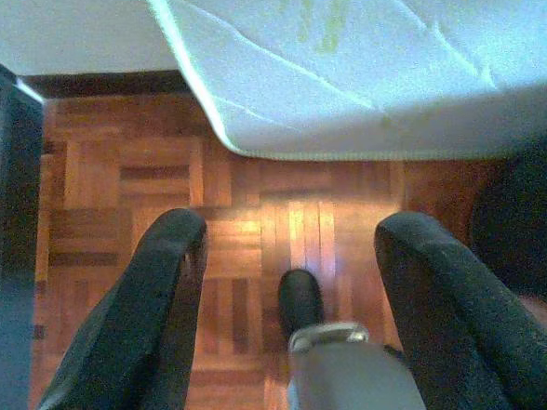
Q: Give me the direct distance from pixel (277, 191) to the parquet floor near (246, 191). [inches] Tell me briefly.
A: My estimate is 2.1in.
Q: Tell me the distance between the camera and the parquet floor near (246, 191). [inches] Tell me briefly.
A: About 25.6in from the camera.
Q: What's the camera's distance to pixel (84, 327) (inches)? Tell me briefly.
A: About 2.4in from the camera.
Q: i need the depth for pixel (163, 142)
[inches] Tell me briefly.
A: Somewhere near 26.1in.
Q: What's the distance to pixel (211, 214) from the camera position (inches)? Tell me briefly.
A: Maybe 25.5in.
Q: From where this photo was taken, how far away is pixel (96, 126) (inches)? Tell me briefly.
A: 26.3in, roughly.
Q: How much distance separates the camera from pixel (56, 250) (inches)? Tell me briefly.
A: 25.1in.
